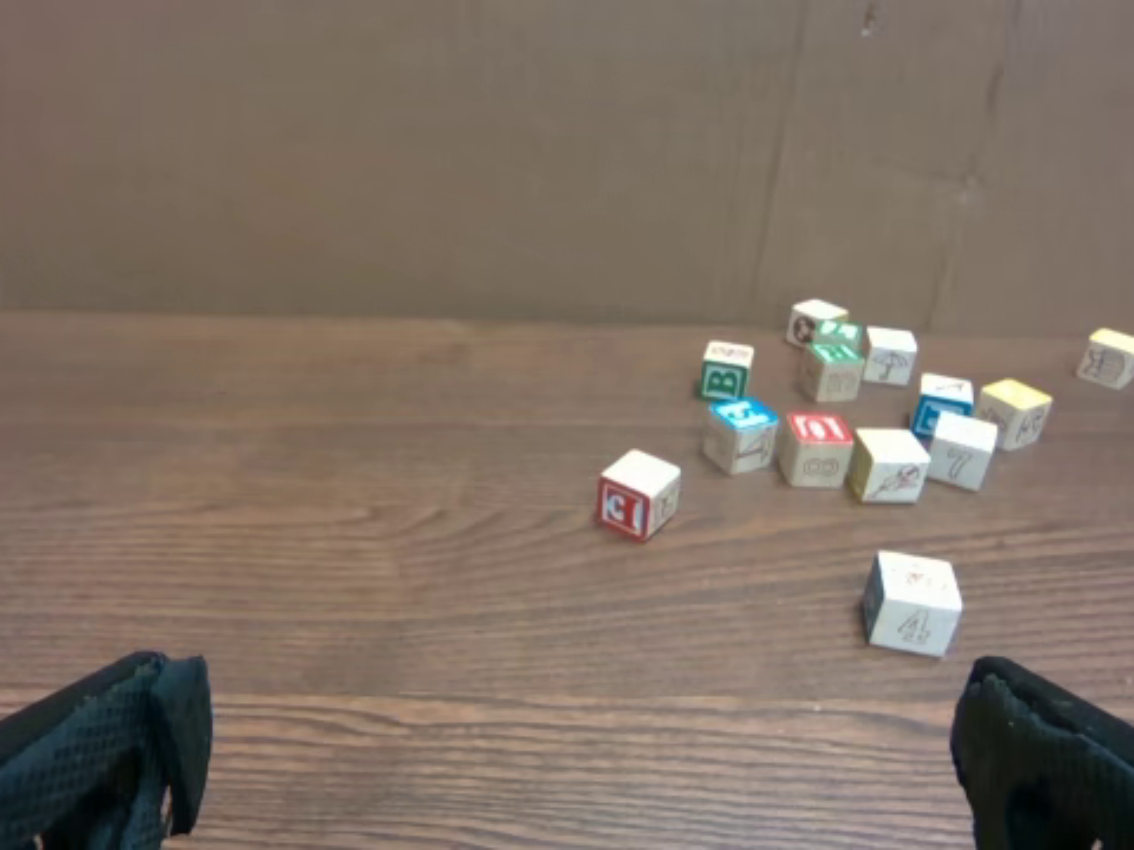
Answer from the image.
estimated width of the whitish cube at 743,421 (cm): 3.9
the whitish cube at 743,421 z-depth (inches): 17.1
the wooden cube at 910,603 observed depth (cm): 31.2
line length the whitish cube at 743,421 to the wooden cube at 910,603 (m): 0.149
